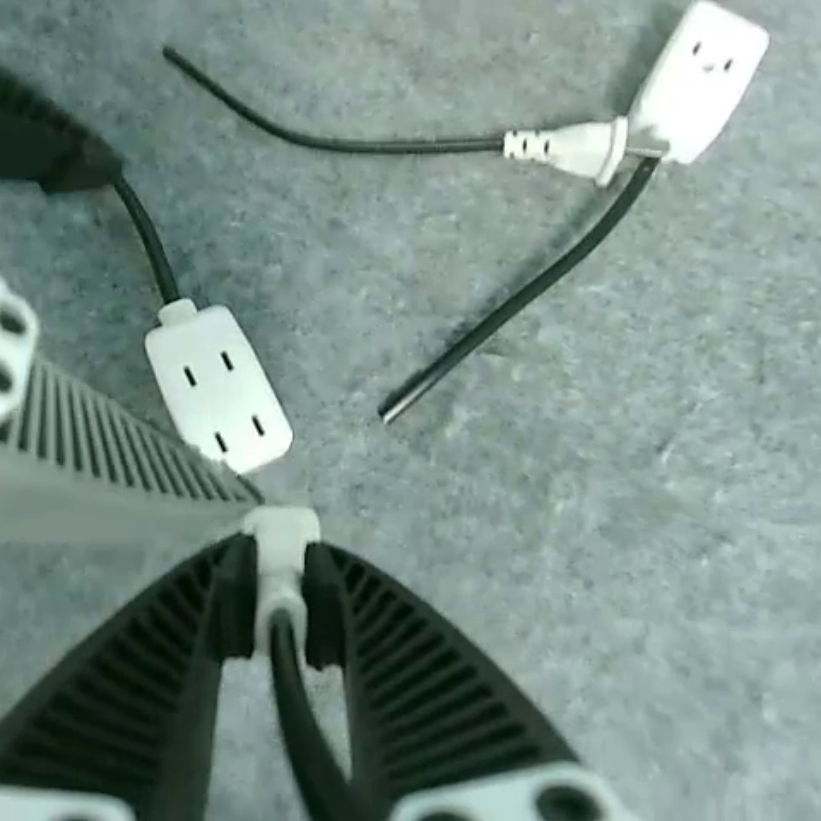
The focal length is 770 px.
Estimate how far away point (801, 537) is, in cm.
24.4
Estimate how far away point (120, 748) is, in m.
0.081
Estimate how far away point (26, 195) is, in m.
0.255
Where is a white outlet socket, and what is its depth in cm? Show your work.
Position in the image: (708, 60)
Endpoints: (657, 61), (736, 105)
Span in the image = √((736 - 657)² + (105 - 61)²) = 90 px
Physical span ≈ 3.0 cm
Distance = focal length × physical span / span in the image = 770 × 3.0 / 90 = 25.7 cm
